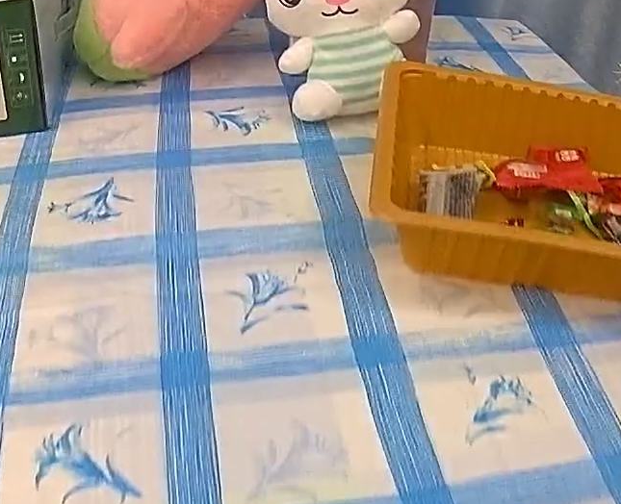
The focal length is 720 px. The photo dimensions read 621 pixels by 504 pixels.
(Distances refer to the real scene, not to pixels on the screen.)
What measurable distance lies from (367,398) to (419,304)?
8.7 cm

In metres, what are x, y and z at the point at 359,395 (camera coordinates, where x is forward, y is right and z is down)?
(0.402, 0.027, 0.081)

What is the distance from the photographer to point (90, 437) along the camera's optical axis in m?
0.372

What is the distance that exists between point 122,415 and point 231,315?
0.098m

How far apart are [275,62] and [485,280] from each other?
0.369 metres

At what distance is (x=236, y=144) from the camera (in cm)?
59.7

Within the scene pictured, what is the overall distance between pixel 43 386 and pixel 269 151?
0.910 ft

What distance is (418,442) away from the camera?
37.6 cm

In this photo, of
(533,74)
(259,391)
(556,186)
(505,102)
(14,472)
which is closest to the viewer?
(14,472)

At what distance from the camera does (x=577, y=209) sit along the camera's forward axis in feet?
1.727

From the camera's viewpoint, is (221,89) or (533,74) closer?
(221,89)

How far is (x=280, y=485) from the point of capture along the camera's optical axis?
35.4 centimetres

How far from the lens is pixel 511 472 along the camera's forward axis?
1.186ft

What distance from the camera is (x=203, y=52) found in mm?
749

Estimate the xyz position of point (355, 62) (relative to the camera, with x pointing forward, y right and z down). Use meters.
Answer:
(0.599, 0.035, -0.163)

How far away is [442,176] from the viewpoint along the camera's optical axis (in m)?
0.520

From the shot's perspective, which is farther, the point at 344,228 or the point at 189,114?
the point at 189,114

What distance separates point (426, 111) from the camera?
0.584m

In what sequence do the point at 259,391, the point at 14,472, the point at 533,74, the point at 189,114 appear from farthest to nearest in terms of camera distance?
the point at 533,74, the point at 189,114, the point at 259,391, the point at 14,472

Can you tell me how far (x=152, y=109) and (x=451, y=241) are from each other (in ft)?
1.092

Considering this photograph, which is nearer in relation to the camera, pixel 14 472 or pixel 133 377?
pixel 14 472

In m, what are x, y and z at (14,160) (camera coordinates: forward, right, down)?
(0.576, -0.252, -0.085)

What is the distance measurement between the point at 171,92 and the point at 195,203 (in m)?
0.190
